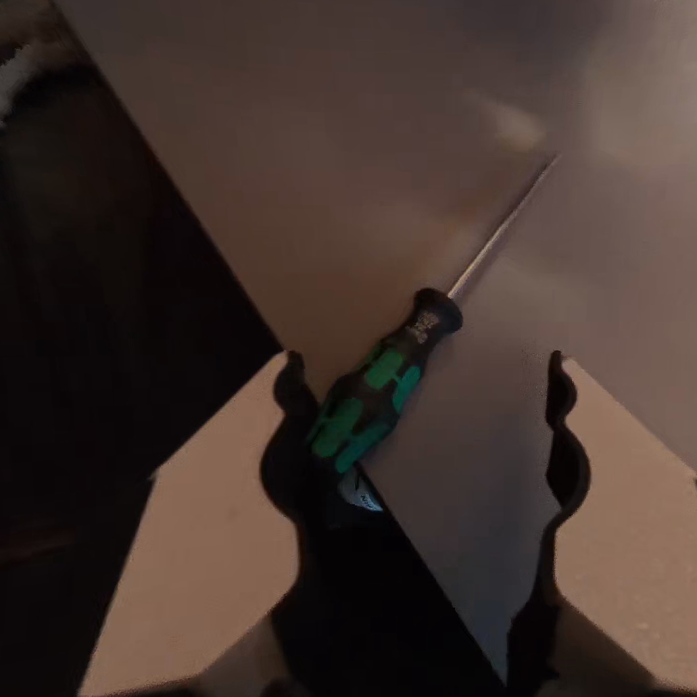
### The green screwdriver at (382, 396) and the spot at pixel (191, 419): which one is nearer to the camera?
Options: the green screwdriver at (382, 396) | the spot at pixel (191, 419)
the green screwdriver at (382, 396)

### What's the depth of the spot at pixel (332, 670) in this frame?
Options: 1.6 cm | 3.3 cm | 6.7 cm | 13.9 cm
13.9 cm

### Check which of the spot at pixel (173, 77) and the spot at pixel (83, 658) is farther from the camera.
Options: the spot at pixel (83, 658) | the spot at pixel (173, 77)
the spot at pixel (173, 77)

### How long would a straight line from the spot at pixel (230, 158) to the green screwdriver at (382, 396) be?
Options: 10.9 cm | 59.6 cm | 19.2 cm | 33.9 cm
10.9 cm

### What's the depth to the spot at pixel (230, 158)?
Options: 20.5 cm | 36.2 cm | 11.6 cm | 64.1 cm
20.5 cm

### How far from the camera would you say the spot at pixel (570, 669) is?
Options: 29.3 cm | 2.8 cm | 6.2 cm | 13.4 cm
6.2 cm

